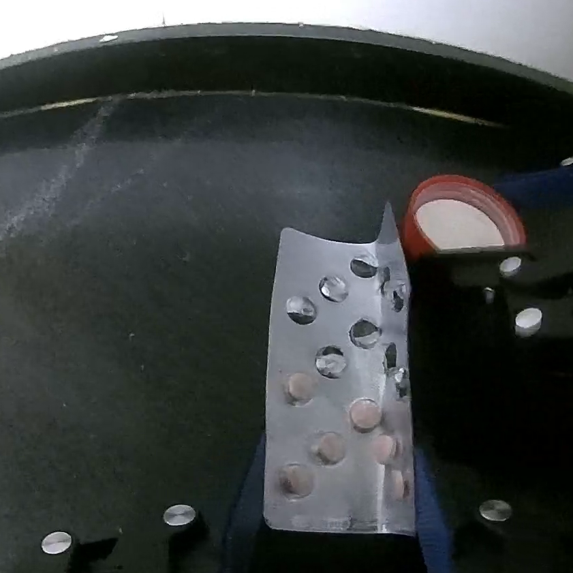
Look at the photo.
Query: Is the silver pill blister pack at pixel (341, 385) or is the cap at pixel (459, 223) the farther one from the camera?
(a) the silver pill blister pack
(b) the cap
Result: (b)
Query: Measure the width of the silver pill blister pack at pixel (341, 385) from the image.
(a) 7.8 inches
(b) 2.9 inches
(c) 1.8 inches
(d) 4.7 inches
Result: (c)
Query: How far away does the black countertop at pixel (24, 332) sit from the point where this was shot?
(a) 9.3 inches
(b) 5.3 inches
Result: (b)
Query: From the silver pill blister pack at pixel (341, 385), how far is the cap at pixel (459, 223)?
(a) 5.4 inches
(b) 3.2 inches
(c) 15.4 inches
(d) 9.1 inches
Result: (b)
